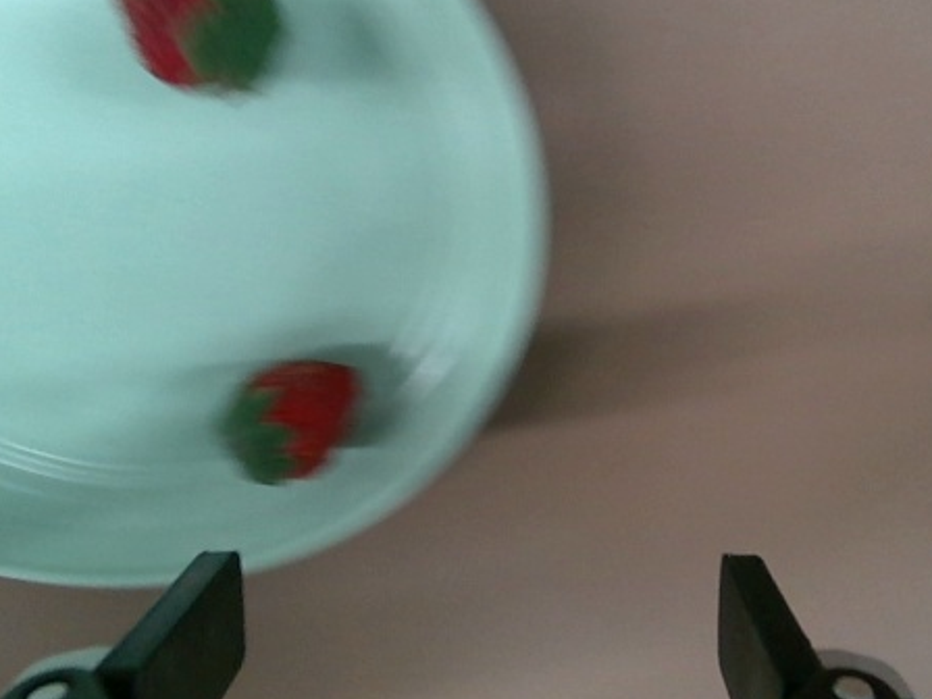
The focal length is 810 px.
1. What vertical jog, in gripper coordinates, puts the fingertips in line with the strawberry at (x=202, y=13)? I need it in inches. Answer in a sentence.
The gripper's vertical error to the strawberry at (x=202, y=13), expressed in its own frame, is 4.5in up.
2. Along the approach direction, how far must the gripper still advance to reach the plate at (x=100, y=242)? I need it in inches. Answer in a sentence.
In the pointing direction, the distance still to close between the jaws and the plate at (x=100, y=242) is 1.7in.
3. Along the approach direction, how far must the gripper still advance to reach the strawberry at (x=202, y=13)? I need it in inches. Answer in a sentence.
In the pointing direction, the distance still to close between the jaws and the strawberry at (x=202, y=13) is 0.5in.
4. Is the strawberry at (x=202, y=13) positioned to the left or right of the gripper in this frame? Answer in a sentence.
With respect to the fingers, the strawberry at (x=202, y=13) is located on the left.
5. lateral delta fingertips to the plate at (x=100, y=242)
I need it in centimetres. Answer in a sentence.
Relative to the jaws, the side-to-side position of the plate at (x=100, y=242) is 9.9cm to the left.
